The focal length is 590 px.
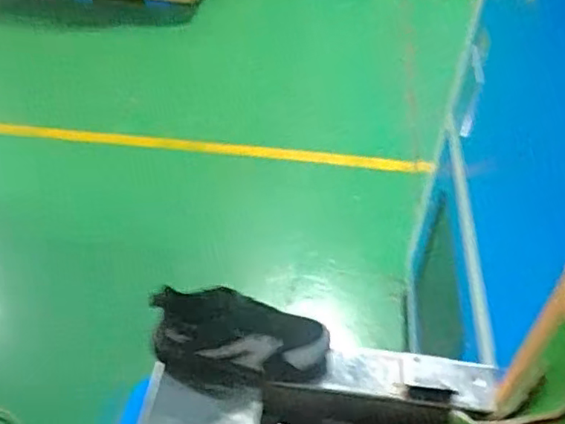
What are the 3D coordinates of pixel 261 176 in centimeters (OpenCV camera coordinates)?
(-7.8, -13.0, 215.8)

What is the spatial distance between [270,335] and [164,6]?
2205mm

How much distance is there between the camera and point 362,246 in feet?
6.31

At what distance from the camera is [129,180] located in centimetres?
217.1

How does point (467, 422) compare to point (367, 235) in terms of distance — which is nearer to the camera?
point (467, 422)

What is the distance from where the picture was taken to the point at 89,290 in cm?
197.7

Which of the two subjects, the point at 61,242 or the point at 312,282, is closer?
the point at 312,282

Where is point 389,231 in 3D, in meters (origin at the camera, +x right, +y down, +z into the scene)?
(0.344, 0.064, 1.917)

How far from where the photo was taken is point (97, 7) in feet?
8.83

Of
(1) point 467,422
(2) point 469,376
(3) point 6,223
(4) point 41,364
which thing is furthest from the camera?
(3) point 6,223

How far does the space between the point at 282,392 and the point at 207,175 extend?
1381 millimetres

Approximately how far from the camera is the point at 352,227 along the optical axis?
1.97m

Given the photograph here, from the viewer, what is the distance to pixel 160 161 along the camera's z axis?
2.16m

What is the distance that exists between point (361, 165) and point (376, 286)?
1.582 ft

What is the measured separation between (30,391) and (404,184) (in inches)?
54.09

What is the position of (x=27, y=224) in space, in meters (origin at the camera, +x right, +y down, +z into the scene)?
(-0.894, 0.043, 2.018)

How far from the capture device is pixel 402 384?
0.85 m

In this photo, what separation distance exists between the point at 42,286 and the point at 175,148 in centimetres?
68.9

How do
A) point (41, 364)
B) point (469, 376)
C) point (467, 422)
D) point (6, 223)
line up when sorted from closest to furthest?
point (467, 422) → point (469, 376) → point (41, 364) → point (6, 223)

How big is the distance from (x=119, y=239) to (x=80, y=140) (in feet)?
1.36

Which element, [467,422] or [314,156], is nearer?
[467,422]

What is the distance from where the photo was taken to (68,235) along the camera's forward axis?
2.02m

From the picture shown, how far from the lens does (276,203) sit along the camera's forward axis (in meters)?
2.10
